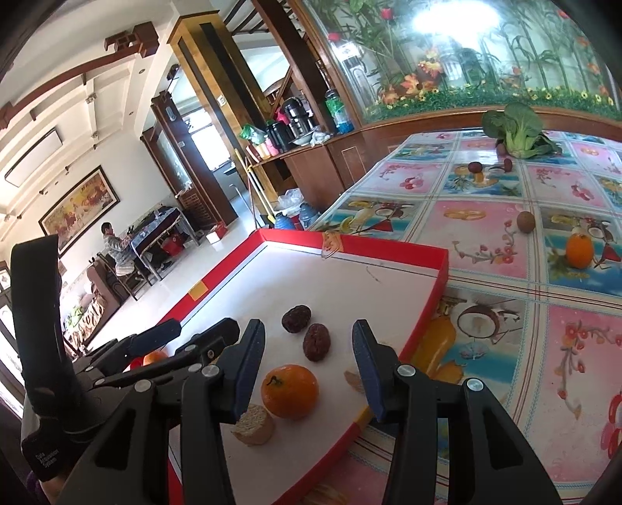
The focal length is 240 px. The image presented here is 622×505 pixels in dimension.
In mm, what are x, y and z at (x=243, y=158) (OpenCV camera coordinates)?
(-595, -952, 1994)

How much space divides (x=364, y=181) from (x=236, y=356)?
393mm

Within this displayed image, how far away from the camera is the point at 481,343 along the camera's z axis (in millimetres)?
124

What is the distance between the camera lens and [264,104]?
1.84 meters

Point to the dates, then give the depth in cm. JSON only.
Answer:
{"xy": [316, 342], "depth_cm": 15.9}

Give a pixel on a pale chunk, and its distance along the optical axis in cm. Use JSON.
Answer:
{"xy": [253, 424], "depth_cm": 12.0}

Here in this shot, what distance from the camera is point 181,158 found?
300.6 cm

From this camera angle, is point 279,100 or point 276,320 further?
point 279,100

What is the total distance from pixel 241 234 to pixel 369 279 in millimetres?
2859

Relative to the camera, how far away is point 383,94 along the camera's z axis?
1.09 meters

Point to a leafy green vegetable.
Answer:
[514, 130]

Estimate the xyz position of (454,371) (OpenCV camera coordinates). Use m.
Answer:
(0.093, 0.069, 0.120)

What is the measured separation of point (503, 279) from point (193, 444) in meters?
0.22

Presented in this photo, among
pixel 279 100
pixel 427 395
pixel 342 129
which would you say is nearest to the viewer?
pixel 427 395

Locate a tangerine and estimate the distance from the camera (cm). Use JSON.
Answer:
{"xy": [290, 390], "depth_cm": 11.9}

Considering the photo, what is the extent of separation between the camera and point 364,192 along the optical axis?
37.4 cm

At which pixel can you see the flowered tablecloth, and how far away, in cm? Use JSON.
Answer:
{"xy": [485, 233], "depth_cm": 19.7}

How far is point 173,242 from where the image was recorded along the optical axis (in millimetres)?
3538

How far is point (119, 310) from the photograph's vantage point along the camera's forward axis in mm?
2929

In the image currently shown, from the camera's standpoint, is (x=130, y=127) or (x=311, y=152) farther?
(x=130, y=127)

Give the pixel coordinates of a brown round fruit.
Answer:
[525,222]

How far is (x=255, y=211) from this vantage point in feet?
7.95

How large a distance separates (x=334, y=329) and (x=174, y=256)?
13.409 feet
